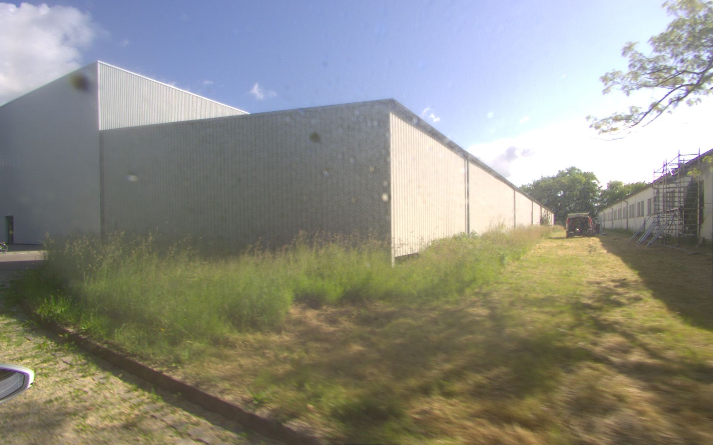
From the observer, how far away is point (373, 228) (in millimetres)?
9597

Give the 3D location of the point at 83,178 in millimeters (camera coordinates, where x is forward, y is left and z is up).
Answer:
(30921, 23181, 4117)

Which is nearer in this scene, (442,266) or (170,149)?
(442,266)

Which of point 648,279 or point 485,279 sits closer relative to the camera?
point 485,279

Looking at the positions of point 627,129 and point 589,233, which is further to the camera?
point 589,233

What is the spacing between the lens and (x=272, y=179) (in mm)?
11259

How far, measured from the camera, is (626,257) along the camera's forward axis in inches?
531

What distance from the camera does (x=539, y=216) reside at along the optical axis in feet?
169

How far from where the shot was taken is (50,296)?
696 centimetres

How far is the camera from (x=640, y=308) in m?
6.00

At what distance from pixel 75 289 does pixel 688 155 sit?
24151 mm

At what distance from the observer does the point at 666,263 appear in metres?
11.7

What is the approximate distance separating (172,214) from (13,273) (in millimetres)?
5363

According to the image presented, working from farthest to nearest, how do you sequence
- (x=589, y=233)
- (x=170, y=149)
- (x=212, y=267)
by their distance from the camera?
1. (x=589, y=233)
2. (x=170, y=149)
3. (x=212, y=267)

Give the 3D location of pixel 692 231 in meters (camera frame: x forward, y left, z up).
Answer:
(17.45, -16.06, -0.09)

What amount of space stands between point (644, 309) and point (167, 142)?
15093 millimetres

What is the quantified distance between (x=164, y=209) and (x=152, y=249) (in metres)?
7.76

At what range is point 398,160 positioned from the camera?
961 cm

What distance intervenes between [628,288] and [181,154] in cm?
1418

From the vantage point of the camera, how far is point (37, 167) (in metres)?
35.5

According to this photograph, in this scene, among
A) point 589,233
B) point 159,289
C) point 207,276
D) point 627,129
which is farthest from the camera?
point 589,233

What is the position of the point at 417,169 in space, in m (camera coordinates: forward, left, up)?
(10.84, -1.81, 1.72)

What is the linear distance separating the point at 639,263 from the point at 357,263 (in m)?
10.2
